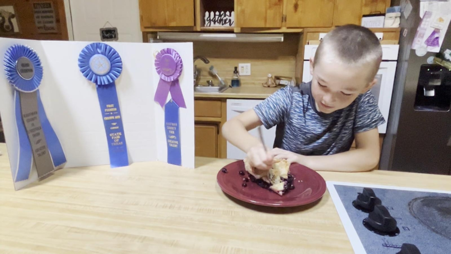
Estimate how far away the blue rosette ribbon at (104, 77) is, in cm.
80.2
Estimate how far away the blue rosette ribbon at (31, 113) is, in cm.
71.7
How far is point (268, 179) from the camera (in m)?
0.715
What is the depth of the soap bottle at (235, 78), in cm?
275.4
